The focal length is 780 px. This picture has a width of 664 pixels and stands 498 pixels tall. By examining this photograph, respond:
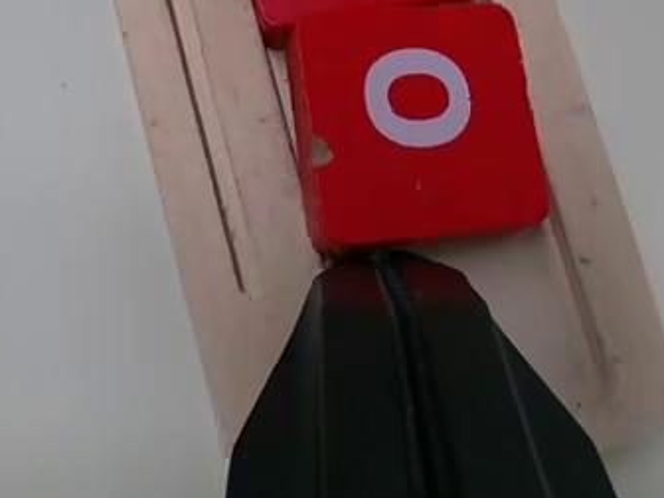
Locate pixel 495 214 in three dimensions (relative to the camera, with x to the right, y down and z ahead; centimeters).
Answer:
(2.1, -0.4, 9.9)

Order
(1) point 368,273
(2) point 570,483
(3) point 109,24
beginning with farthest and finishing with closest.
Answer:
1. (3) point 109,24
2. (1) point 368,273
3. (2) point 570,483

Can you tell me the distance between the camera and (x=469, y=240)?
0.11 meters

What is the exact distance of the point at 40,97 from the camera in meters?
0.12

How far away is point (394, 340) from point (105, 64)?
0.248 feet

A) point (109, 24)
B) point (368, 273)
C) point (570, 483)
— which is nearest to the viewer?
point (570, 483)

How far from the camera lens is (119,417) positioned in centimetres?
11.7

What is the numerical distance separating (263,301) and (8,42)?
0.202 feet

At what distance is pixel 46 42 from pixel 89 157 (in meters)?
0.02

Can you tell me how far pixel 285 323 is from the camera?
106 millimetres

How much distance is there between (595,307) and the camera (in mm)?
110

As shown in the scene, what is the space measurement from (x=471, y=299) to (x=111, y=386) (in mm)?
62

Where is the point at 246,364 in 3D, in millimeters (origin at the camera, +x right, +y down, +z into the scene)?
(-12, 15, 106)

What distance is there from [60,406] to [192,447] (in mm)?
21

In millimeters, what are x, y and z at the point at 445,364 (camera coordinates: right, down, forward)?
(10, 10, 70)

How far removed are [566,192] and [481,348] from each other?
4.8 centimetres

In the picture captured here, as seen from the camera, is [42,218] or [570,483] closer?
[570,483]

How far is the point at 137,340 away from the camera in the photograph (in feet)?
0.39

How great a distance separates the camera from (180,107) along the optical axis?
11.2 cm

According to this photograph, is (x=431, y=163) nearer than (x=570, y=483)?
No

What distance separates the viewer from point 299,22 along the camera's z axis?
0.10m

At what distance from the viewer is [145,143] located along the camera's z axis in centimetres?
12.1
